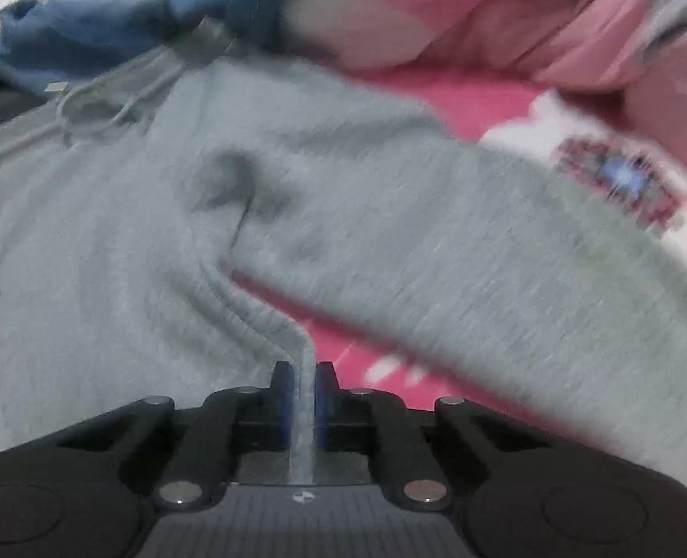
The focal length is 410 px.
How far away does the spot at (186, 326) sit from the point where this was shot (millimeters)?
165 mm
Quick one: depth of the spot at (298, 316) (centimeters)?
19.7 cm
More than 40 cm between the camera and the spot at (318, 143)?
no
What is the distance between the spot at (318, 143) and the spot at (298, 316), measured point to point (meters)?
0.134 m
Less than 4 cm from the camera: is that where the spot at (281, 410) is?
no
